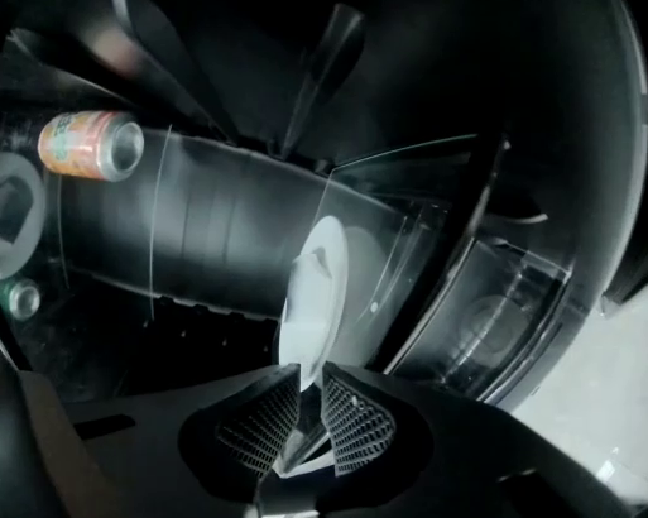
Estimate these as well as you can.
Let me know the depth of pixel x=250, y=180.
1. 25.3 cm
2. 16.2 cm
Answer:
1. 25.3 cm
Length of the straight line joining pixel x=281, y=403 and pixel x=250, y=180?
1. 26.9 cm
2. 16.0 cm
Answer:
1. 26.9 cm
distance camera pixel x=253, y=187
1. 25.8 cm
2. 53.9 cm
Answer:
1. 25.8 cm
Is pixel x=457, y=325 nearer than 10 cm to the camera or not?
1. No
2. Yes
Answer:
1. No
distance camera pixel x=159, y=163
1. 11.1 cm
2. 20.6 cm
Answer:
2. 20.6 cm
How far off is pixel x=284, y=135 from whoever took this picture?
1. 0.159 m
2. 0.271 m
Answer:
1. 0.159 m
